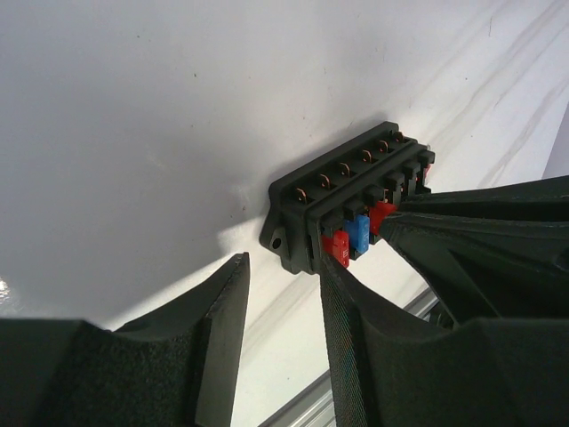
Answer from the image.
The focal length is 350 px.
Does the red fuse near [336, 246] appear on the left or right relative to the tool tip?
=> I'm going with right.
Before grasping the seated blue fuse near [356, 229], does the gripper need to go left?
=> no
